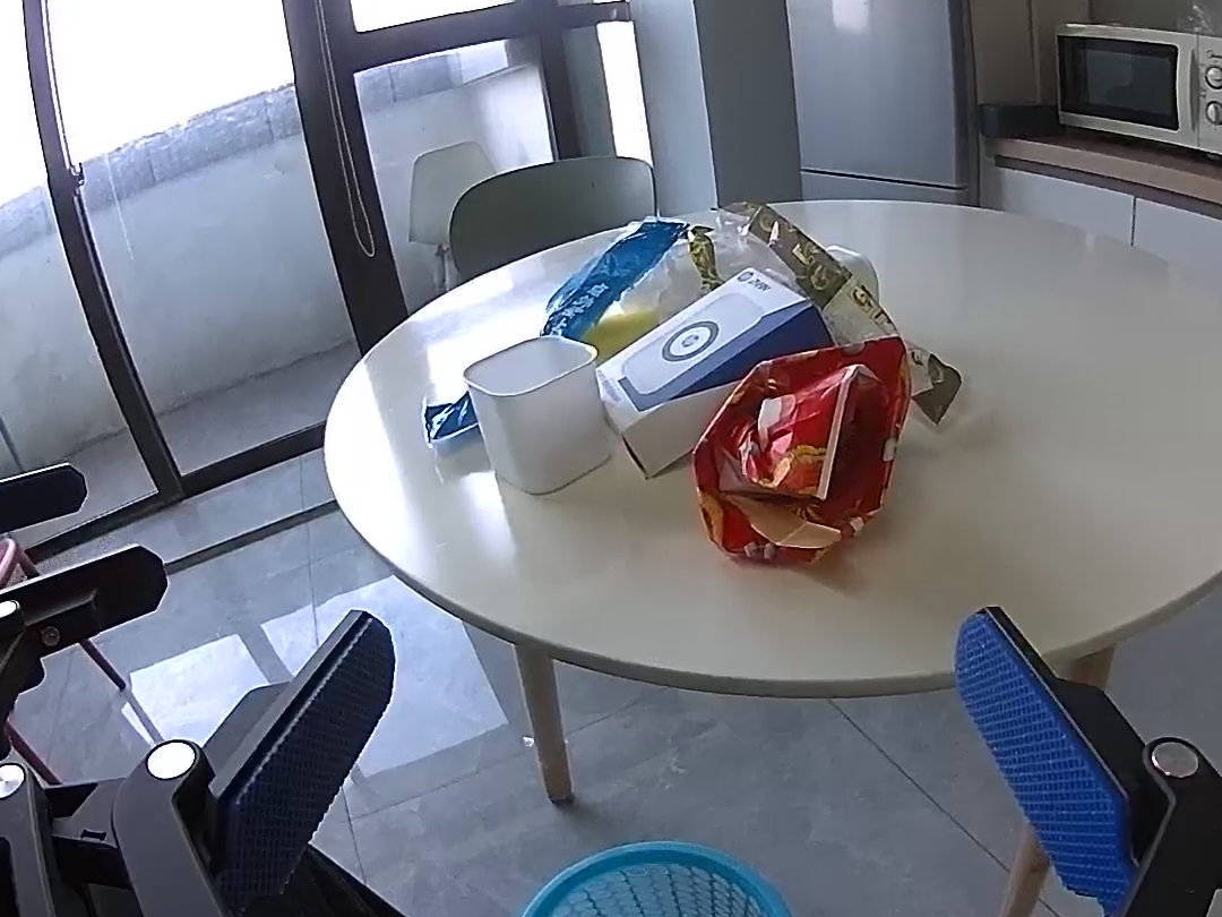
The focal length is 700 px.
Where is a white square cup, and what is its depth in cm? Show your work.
Position in the image: (541, 413)
Endpoints: (481, 434), (600, 398)
Span in pixels = sqrt((600 - 481)**2 + (434 - 398)**2) = 124 px
True span ~ 6.2 cm
Distance from the camera = focal length * true span / span in pixels = 700 * 6.2 / 124 = 35.0 cm
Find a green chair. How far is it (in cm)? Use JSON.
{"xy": [556, 202], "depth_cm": 141.0}
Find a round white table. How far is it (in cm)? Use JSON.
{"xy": [1076, 502], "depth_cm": 27.7}
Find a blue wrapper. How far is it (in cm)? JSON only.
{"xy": [607, 275], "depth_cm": 43.9}
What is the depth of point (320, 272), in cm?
204.7
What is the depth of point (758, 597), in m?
0.261
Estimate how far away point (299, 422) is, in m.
2.197
